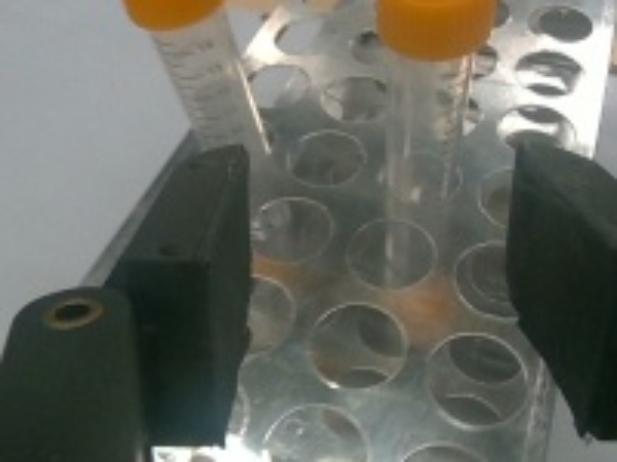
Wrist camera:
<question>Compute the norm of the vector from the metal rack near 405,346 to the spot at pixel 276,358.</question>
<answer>2.6 centimetres</answer>
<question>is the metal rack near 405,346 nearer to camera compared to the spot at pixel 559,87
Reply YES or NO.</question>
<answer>YES</answer>
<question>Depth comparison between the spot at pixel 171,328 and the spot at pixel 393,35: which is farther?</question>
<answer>the spot at pixel 393,35</answer>
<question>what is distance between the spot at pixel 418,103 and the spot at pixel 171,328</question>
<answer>7.2 centimetres</answer>
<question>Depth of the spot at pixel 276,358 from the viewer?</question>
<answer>13.3 centimetres</answer>
